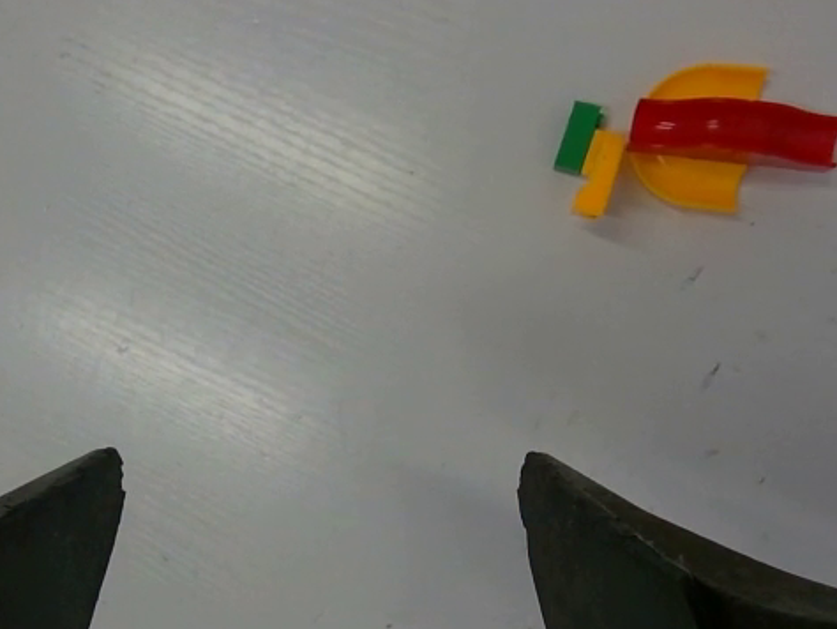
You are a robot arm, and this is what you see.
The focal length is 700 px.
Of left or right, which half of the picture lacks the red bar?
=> Left
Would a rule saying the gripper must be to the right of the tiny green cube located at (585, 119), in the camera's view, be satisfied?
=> No
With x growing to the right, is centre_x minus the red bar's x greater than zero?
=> No
